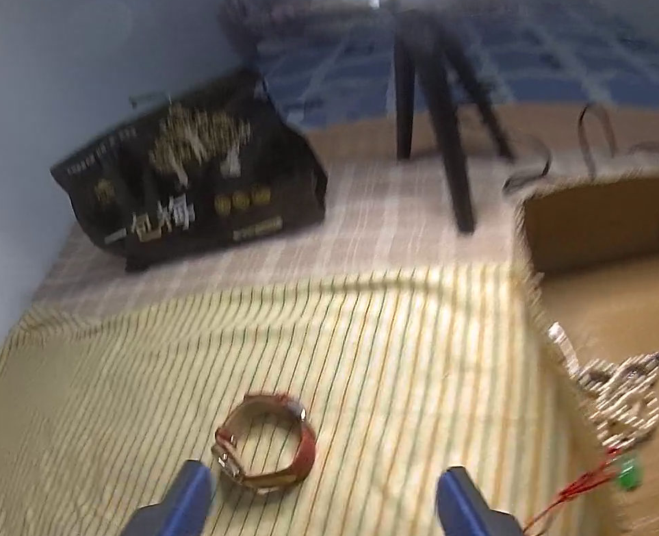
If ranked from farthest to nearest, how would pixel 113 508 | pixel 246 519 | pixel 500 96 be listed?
pixel 500 96
pixel 113 508
pixel 246 519

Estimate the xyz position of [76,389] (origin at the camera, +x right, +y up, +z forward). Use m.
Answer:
(-0.229, -0.099, 0.319)

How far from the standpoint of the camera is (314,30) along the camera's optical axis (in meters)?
0.952

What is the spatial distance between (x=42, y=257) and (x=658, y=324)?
702 mm

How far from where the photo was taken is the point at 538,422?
18.9 centimetres

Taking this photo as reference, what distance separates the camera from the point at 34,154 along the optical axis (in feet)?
1.669

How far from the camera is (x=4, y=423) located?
32.2 cm

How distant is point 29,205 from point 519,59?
788 millimetres

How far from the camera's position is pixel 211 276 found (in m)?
0.366

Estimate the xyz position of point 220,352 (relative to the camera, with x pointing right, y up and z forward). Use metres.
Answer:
(-0.079, -0.059, 0.294)

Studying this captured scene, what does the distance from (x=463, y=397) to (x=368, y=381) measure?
5.7cm

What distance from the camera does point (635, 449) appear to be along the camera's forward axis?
156mm

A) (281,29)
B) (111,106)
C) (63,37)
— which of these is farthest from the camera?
(281,29)

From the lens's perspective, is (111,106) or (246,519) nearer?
(246,519)

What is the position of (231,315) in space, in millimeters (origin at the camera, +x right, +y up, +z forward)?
(-75, -36, 317)

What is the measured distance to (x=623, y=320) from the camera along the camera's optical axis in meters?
0.206

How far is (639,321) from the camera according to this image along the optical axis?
201 millimetres

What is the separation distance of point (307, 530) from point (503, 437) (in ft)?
0.371

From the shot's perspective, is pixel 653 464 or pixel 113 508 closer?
pixel 653 464

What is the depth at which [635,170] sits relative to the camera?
304 mm

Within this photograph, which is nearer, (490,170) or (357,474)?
(357,474)

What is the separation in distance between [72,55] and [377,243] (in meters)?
0.638

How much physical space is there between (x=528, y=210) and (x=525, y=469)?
0.457 feet
